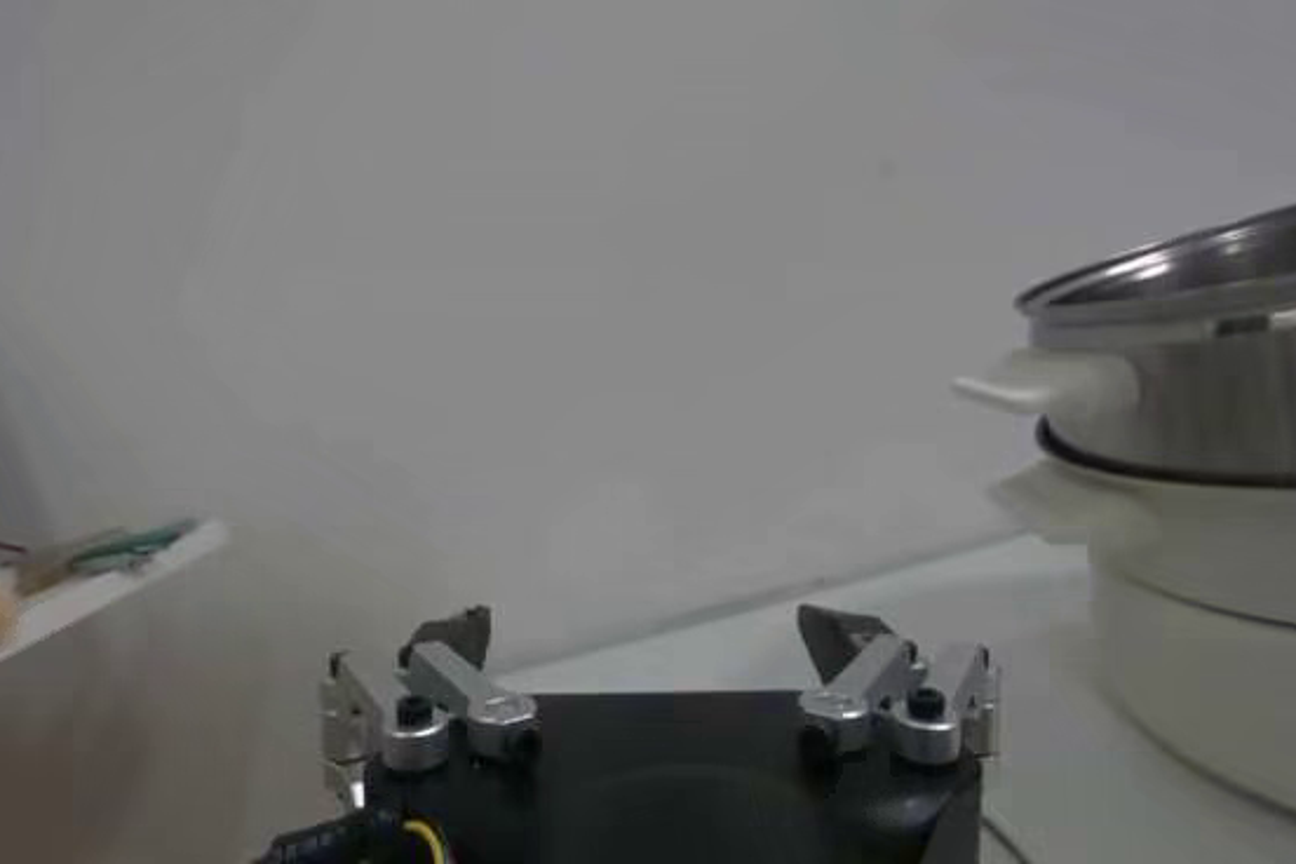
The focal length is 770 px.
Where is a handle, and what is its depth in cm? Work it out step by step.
Location: (1071, 386)
Endpoints: (966, 377), (1137, 390)
Apparent size = sqrt((1137 - 966)**2 + (390 - 377)**2) = 171 px
Real size ~ 7.4 cm
Distance = focal length * real size / apparent size = 770 * 7.4 / 171 = 33.3 cm
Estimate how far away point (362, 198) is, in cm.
64.5
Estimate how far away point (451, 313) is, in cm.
65.5
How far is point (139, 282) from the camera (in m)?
0.667
